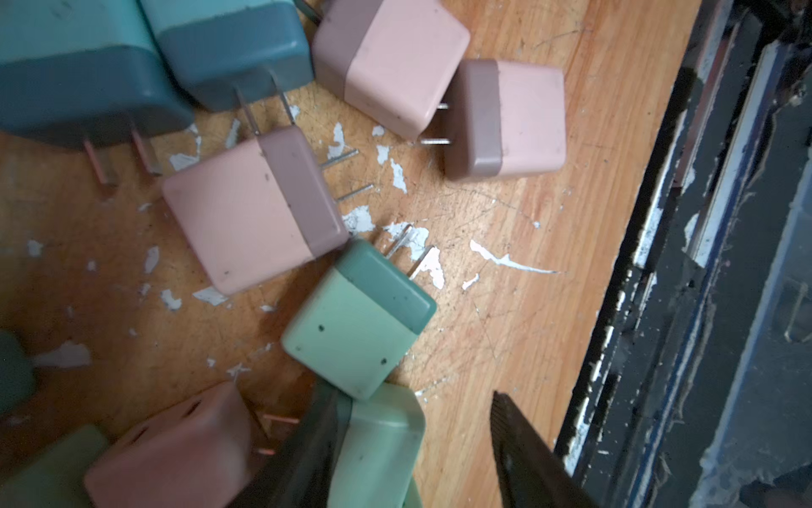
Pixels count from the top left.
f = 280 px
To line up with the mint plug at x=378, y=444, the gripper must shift left.
